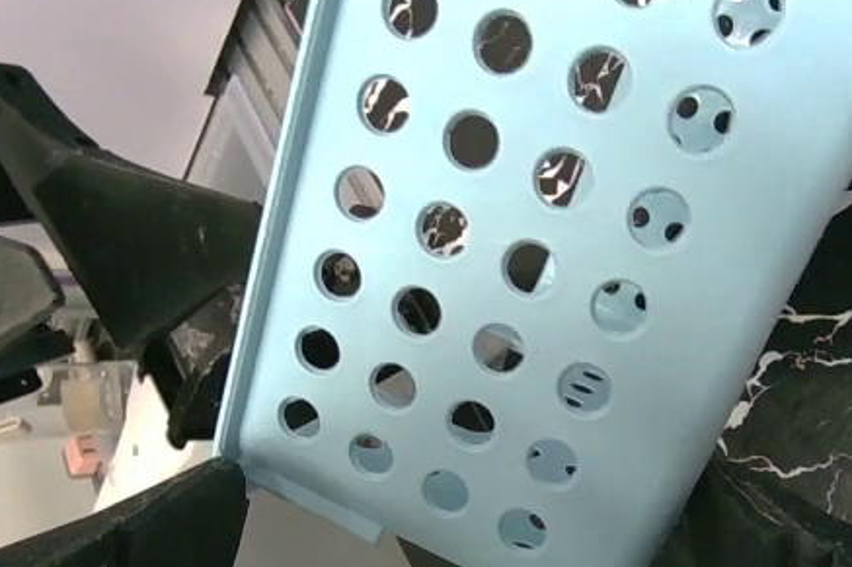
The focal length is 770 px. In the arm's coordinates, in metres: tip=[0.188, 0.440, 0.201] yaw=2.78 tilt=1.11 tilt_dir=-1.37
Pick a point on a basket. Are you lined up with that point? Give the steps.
Basket: pixel (564, 554)
Spot straight below the gripper: (464, 471)
Gap right in the picture ≈ 0.023 m
Gap up in the picture ≈ -0.013 m
Picture right, in the arm's axes = (cos(yaw), sin(yaw)) = (cos(2.78), sin(2.78)) = (-0.935, 0.354)
Picture up, in the arm's axes = (-sin(yaw), cos(yaw)) = (-0.354, -0.935)
Move = gap right * picture right + gap up * picture up = 0.023 * (-0.935, 0.354) + (-0.013) * (-0.354, -0.935) = (-0.017, 0.020) m
Target = tip + move = (0.188, 0.440) + (-0.017, 0.020) = (0.171, 0.460) m
Length of the move = sqrt((-0.017)^2 + 0.020^2) = 0.026 m
Lined up (within 0.02 m)? 0.026 >= 0.02, so no
